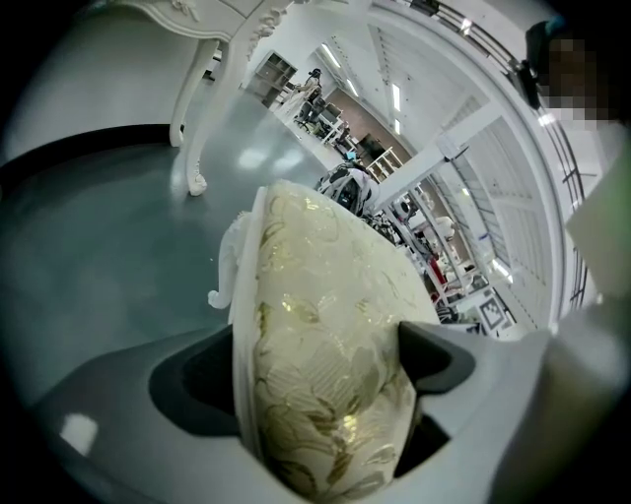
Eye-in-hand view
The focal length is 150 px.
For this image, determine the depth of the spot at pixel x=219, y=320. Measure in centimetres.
35.5
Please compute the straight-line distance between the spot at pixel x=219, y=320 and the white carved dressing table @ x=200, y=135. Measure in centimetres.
57.4
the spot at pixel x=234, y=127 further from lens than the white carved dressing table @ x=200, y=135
yes
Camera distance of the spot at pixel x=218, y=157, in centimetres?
68.4
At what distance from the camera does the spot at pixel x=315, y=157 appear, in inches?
75.9
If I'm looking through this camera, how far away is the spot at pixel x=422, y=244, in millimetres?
1776
